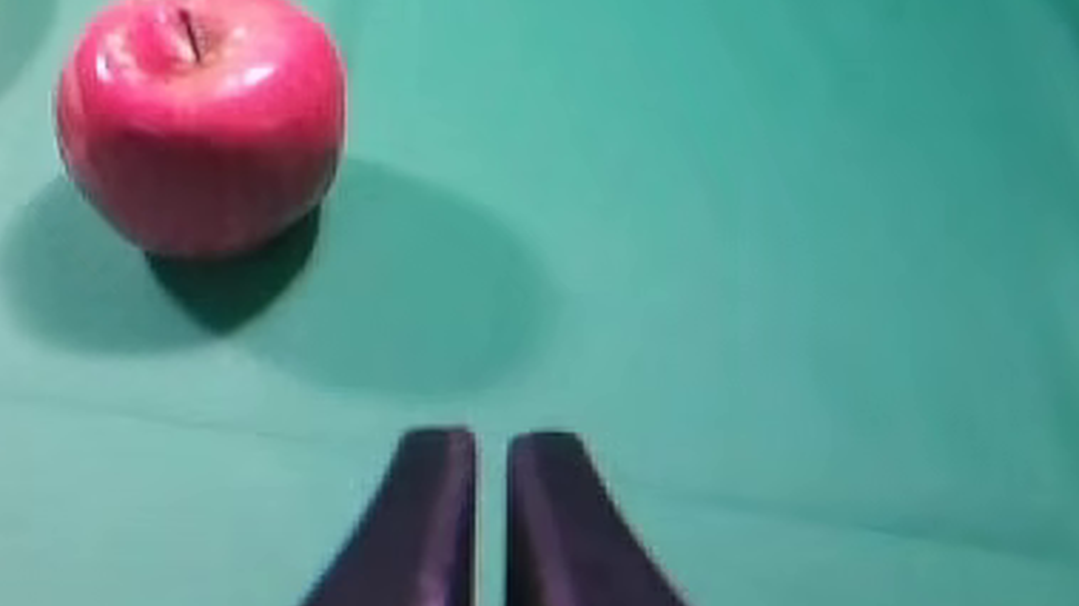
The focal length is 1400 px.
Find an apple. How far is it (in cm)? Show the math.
Pixel: (203, 89)
Edge pixels: (55, 113), (343, 113)
Size in the image = 343 − 55 = 288 px
Physical size ≈ 7.6 cm
Depth = focal length × physical size ÷ size in the image = 1400 × 7.6 ÷ 288 = 36.9 cm
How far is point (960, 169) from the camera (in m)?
0.447
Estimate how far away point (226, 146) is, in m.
0.360
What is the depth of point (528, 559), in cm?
9.5
